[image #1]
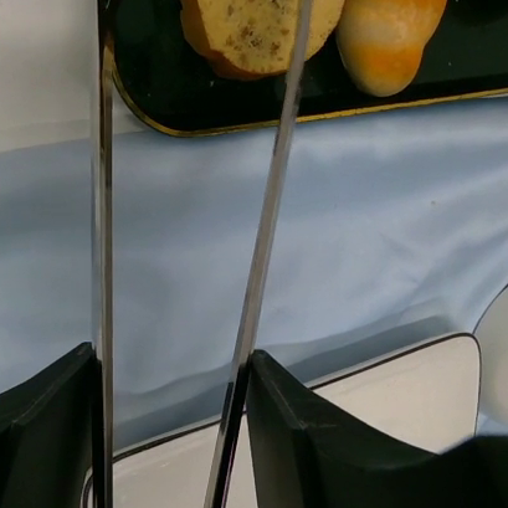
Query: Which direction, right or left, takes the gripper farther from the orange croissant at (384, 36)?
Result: left
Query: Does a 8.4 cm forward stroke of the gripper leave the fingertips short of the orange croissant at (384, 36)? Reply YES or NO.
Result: YES
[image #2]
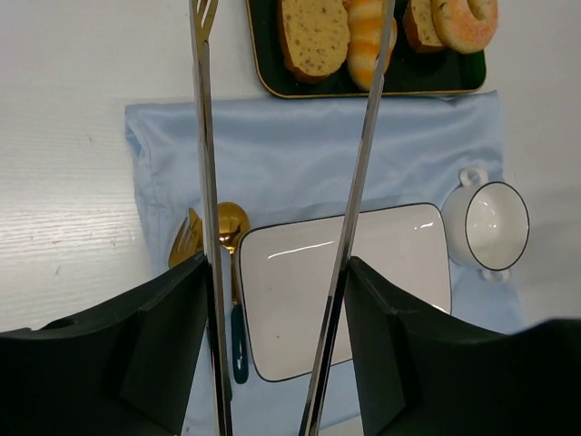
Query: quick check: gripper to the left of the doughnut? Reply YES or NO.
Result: YES
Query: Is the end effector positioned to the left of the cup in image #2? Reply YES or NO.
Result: YES
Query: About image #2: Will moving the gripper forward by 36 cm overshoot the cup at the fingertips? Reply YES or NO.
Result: YES
